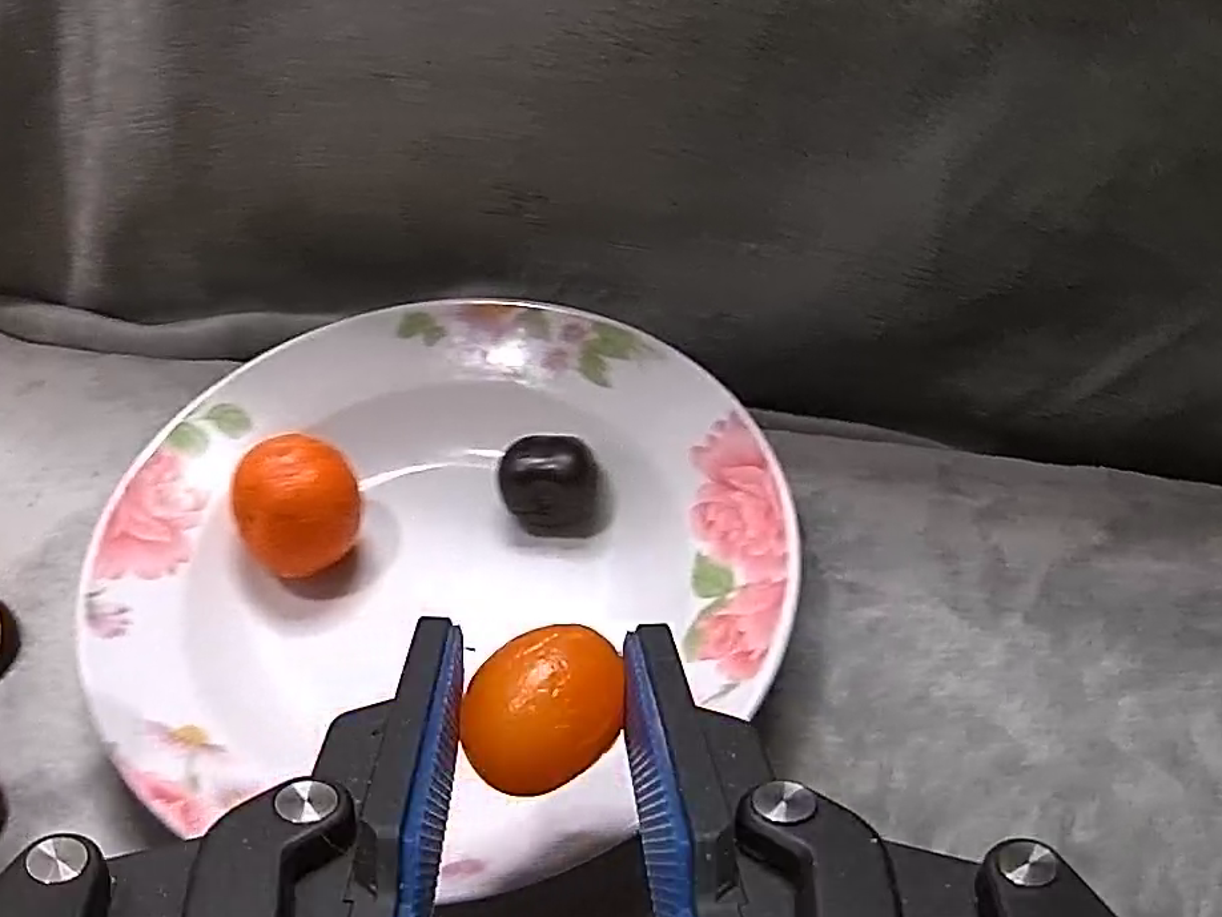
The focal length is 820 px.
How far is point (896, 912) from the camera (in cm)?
6.1
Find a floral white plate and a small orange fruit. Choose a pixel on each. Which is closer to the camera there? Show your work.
Floral white plate: at (220, 670), depth ≈ 18.9 cm
Small orange fruit: at (545, 700), depth ≈ 11.0 cm
Depths: 11.0 < 18.9
Answer: small orange fruit
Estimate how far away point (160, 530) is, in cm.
20.8
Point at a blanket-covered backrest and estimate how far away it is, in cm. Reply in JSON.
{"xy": [981, 117], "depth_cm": 17.2}
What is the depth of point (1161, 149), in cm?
15.5
